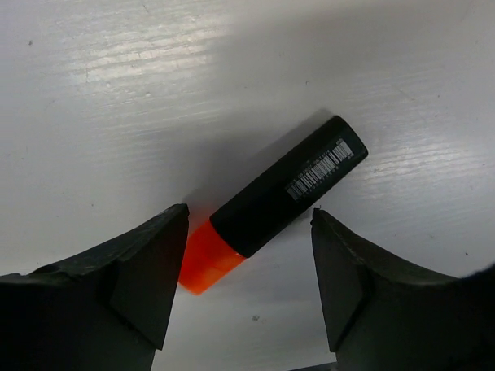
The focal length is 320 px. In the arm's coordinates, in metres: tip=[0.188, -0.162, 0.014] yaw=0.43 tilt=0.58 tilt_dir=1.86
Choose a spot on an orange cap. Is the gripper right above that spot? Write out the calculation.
Orange cap: pixel (208, 259)
Going straight down, the gripper lands at: (247, 214)
Offset right in the picture ≈ -0.017 m
Offset up in the picture ≈ -0.016 m
Picture right, in the arm's axes = (cos(yaw), sin(yaw)) = (cos(0.43), sin(0.43)) = (0.909, 0.417)
Picture up, in the arm's axes = (-sin(yaw), cos(yaw)) = (-0.417, 0.909)
Move = offset right · picture right + offset up · picture up = -0.017 · (0.909, 0.417) + (-0.016) · (-0.417, 0.909) = (-0.009, -0.022) m
Goal = tip + move = (0.188, -0.162) + (-0.009, -0.022) = (0.179, -0.184) m
Length of the move = √((-0.009)² + (-0.022)²) = 0.024 m
Lined up (within 0.02 m)? 0.024 ≥ 0.02, so no
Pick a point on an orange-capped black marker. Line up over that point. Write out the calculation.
Orange-capped black marker: pixel (297, 180)
Going straight down, the gripper lands at: (247, 214)
Offset right in the picture ≈ 0.022 m
Offset up in the picture ≈ 0.019 m
Picture right, in the arm's axes = (cos(yaw), sin(yaw)) = (cos(0.43), sin(0.43)) = (0.909, 0.417)
Picture up, in the arm's axes = (-sin(yaw), cos(yaw)) = (-0.417, 0.909)
Move = offset right · picture right + offset up · picture up = 0.022 · (0.909, 0.417) + 0.019 · (-0.417, 0.909) = (0.012, 0.026) m
Goal = tip + move = (0.188, -0.162) + (0.012, 0.026) = (0.200, -0.136) m
Length of the move = √(0.012² + 0.026²) = 0.029 m
Lined up before the move (within 0.02 m)? 0.029 ≥ 0.02, so no
